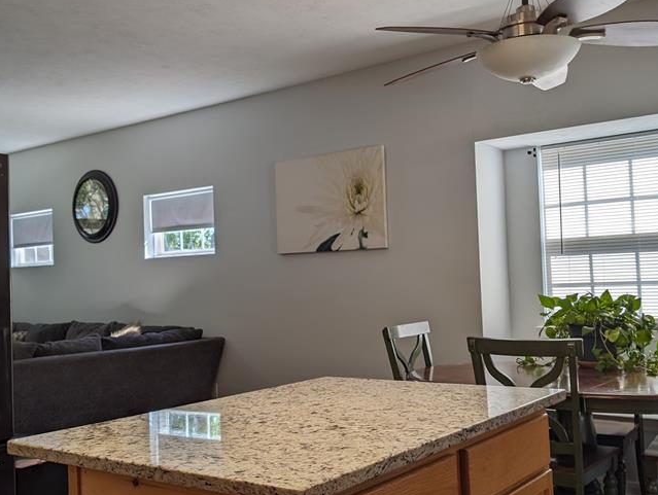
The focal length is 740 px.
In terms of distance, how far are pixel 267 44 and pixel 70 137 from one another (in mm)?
3112

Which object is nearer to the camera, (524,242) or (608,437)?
(608,437)

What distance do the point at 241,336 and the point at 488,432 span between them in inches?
158

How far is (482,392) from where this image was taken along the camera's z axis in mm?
1993

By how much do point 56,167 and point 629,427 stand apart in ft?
17.6

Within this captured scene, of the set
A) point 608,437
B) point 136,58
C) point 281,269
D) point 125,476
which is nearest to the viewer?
point 125,476

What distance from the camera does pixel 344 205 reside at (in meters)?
5.03

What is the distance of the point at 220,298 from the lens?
570 cm

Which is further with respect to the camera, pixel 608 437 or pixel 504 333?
pixel 504 333

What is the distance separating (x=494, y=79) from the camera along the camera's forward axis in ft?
14.7

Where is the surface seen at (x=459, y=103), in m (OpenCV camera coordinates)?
(0.78, -0.87, 4.58)

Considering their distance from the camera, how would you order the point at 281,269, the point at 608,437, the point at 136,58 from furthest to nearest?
the point at 281,269 → the point at 136,58 → the point at 608,437

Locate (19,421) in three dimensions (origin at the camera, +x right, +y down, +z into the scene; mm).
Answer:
(-1557, 876, 3600)

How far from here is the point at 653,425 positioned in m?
4.15

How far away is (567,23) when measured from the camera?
281cm

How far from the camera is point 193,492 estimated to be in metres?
1.20

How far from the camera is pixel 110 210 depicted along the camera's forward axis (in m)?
6.40

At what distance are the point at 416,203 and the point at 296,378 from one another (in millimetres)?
1534

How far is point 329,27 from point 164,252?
275 cm

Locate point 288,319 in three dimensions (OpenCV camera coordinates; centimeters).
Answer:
(-29, 52, 531)

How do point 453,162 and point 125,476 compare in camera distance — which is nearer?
point 125,476

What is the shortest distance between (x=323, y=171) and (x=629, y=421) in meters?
2.40

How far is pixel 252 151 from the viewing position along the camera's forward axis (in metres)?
5.53
